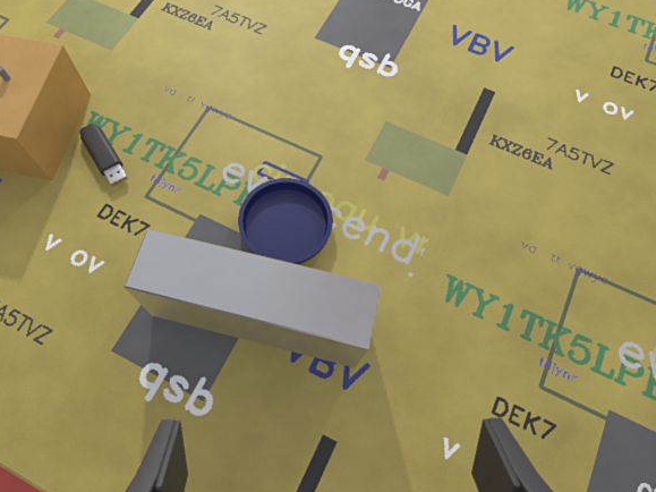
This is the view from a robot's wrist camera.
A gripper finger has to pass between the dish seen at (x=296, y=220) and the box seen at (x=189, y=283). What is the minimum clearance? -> 1.5 centimeters
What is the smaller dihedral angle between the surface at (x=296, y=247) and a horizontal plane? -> 0°
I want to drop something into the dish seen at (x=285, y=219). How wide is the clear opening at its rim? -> 5.7 centimeters
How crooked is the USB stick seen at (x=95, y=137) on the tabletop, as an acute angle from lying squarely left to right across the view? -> 56°
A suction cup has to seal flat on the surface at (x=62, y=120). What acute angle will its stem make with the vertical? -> 90°
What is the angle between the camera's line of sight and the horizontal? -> 66°
